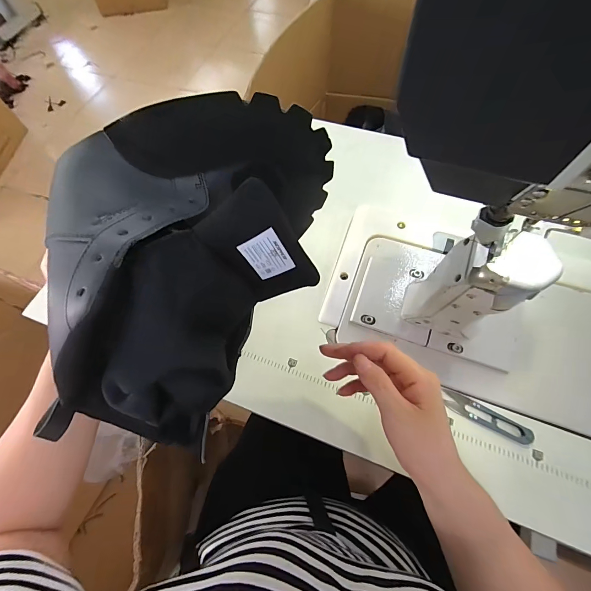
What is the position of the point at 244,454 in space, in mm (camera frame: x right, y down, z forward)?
(-86, 266, 537)

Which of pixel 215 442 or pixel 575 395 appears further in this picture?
pixel 215 442

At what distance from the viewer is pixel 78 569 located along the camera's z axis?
94.7cm

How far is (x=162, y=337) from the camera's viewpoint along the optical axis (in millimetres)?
208

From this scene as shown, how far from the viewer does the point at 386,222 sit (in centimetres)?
47.6

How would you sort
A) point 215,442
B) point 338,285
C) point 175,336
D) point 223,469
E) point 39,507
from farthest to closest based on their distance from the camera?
1. point 215,442
2. point 223,469
3. point 338,285
4. point 39,507
5. point 175,336

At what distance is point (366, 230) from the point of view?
0.480 metres

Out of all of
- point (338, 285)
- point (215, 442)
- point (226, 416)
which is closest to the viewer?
point (338, 285)

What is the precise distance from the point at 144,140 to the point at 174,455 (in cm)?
44.9

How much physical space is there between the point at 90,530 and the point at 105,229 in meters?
1.193

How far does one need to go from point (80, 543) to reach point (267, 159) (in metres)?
1.268

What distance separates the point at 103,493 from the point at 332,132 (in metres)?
1.222

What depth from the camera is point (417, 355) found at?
1.372 feet

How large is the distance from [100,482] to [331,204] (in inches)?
44.22

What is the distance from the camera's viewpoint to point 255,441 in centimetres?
53.8

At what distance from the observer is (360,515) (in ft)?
1.392

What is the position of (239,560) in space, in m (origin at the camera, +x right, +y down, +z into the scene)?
(-0.041, 0.193, 0.234)

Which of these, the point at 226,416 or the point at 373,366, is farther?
the point at 226,416

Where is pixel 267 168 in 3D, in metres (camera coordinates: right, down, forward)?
(-0.025, -0.112, 0.283)

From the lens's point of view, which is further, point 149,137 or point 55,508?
point 55,508

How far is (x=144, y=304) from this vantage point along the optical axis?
0.204m

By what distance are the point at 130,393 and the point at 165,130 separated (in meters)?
0.198

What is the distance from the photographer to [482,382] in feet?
1.291
